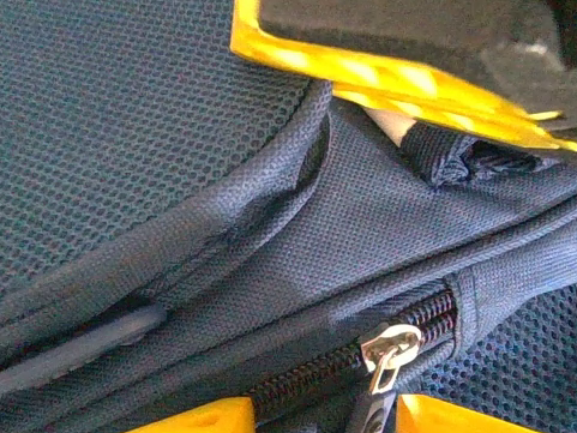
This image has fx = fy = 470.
Pixel (128, 60) to the silver metal zip slider near (390, 346), how far? Estimated: 7.4 centimeters.
how far away is the silver metal zip slider near (390, 346) from the camera in this shot Maybe 9.1 centimeters.
Give me the depth of pixel (132, 20). Looks like 9.6 centimeters.
Find the distance between pixel (202, 290) and the camera. I'd estimate 8.4 centimeters.
Which is at a greater distance from the camera, pixel (265, 44) or pixel (128, 60)? That would be pixel (128, 60).
